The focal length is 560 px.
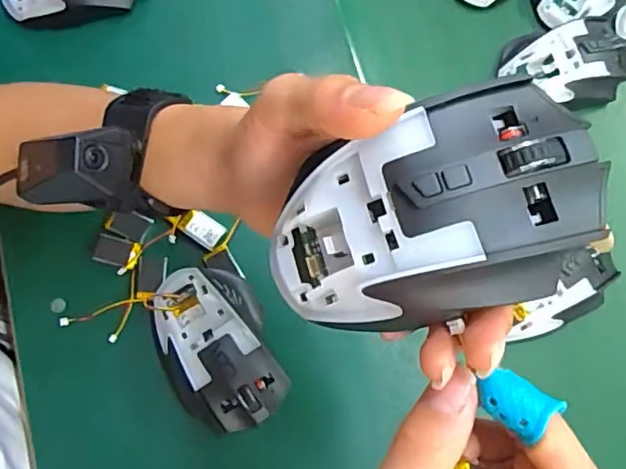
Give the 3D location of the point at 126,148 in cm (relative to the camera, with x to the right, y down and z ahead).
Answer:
(-8.6, -4.0, 26.0)

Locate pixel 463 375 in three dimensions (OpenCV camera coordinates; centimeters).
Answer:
(5.2, 4.9, 19.6)

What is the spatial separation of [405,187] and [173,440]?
324 millimetres

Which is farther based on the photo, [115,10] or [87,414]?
[115,10]

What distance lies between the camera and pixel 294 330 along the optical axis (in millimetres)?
439

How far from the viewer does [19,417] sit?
459 millimetres

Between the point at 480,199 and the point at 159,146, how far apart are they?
0.173m

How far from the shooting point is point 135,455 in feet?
1.344

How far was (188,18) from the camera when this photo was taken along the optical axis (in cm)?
50.5

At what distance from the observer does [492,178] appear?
0.170 m

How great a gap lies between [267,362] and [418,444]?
208 mm

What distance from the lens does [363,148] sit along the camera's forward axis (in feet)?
0.604

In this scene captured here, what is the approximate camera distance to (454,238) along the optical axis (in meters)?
0.171

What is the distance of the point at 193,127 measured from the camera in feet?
0.899

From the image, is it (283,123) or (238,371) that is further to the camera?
(238,371)

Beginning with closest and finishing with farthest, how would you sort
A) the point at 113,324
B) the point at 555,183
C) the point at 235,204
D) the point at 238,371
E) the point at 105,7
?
the point at 555,183
the point at 235,204
the point at 238,371
the point at 113,324
the point at 105,7

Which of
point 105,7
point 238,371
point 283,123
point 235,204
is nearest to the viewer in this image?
point 283,123

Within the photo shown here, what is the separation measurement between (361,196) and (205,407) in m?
0.256

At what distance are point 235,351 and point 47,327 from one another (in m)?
0.143

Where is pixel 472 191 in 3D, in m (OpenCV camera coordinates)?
(0.048, -0.013, 0.170)

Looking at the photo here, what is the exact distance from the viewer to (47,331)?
0.405 meters

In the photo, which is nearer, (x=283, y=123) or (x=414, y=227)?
(x=414, y=227)

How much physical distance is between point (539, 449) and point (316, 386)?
0.869 feet
